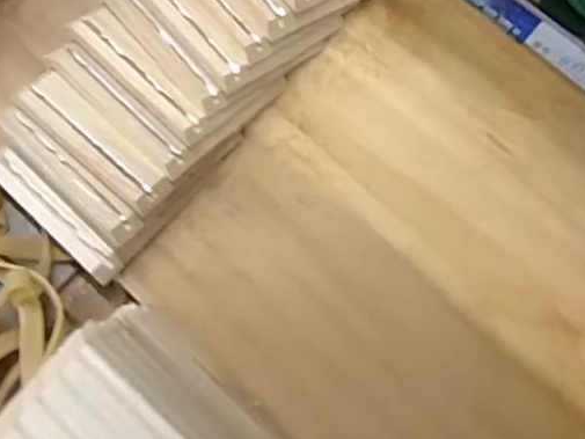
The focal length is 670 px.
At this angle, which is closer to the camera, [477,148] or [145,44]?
[145,44]

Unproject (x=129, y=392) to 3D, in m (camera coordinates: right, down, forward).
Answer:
(-0.057, 0.059, 0.236)

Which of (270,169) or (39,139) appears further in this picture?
(270,169)

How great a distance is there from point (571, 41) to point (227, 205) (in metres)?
0.229

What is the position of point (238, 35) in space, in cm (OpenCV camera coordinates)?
(-2.9, -9.7, 34.0)

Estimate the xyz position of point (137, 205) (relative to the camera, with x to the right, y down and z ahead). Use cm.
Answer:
(-7.7, -0.7, 32.8)

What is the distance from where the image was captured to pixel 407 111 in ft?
1.265

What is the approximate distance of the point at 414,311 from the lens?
36.9cm

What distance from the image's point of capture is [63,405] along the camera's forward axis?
233mm

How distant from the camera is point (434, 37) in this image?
391 millimetres

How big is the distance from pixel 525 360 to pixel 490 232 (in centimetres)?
6.8

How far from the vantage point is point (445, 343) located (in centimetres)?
36.7

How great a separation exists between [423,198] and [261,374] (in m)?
0.130

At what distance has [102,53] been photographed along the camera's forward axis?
341 mm

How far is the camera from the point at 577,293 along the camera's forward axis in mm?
371

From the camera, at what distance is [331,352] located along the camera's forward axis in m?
0.365

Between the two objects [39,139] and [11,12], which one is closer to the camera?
[39,139]

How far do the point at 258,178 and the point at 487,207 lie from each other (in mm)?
127

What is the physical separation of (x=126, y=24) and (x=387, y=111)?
0.509ft

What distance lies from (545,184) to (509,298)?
67 mm

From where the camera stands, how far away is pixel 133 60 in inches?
13.43
